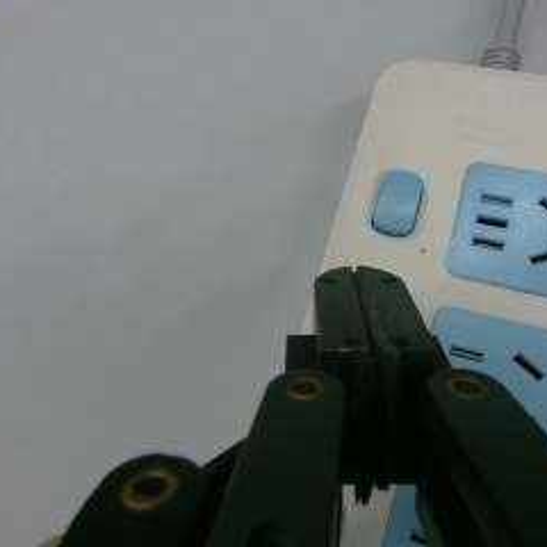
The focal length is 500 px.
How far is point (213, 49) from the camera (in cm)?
20.5
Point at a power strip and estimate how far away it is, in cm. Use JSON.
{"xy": [477, 210], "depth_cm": 13.1}
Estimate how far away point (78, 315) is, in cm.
17.1
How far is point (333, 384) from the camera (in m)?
0.072
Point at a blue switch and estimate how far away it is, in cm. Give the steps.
Location: (399, 188)
Edges: (376, 198), (418, 208)
Span in pixels = √((418 - 376)² + (208 - 198)²) = 43 px
Real span ≈ 1.2 cm
Depth = focal length · real span / span in pixels = 500 · 1.2 / 43 = 14.0 cm
